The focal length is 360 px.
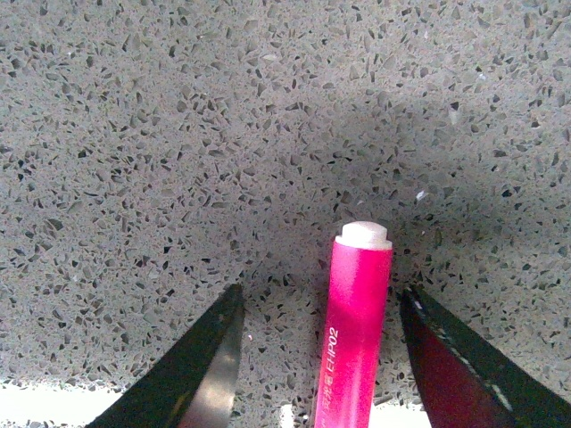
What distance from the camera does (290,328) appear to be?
0.338 ft

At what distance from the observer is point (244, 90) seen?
98 millimetres

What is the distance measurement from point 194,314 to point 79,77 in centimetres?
7.5

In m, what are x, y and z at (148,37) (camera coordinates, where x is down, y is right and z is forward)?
(-0.050, -0.038, 0.097)

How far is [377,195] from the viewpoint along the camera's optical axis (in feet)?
0.33

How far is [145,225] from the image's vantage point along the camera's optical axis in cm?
10.2

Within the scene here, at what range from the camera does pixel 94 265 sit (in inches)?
4.06

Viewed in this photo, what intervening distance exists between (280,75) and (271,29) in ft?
0.04

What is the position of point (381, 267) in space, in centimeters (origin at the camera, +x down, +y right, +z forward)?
(1.2, 2.4, 8.8)

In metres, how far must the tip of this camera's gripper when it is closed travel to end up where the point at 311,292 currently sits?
0.002

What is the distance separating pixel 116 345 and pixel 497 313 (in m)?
0.11

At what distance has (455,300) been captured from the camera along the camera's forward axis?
0.10 meters

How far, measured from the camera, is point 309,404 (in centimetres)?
10.5

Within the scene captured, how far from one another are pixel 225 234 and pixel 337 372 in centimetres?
4.8

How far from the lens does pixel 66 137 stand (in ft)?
0.33

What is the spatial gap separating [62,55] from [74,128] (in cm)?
2.0

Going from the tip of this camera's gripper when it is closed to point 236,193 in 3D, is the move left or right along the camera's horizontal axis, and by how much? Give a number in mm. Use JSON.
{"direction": "left", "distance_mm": 22}

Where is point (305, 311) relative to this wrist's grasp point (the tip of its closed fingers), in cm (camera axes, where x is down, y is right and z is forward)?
(0.4, -0.2, 0.2)

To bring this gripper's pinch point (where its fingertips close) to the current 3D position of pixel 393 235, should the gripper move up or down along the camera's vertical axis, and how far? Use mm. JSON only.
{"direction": "up", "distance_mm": 18}

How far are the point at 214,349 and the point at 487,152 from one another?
0.09 m

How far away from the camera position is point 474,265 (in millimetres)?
100

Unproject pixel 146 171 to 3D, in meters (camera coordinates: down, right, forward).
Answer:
(-0.013, -0.039, 0.100)
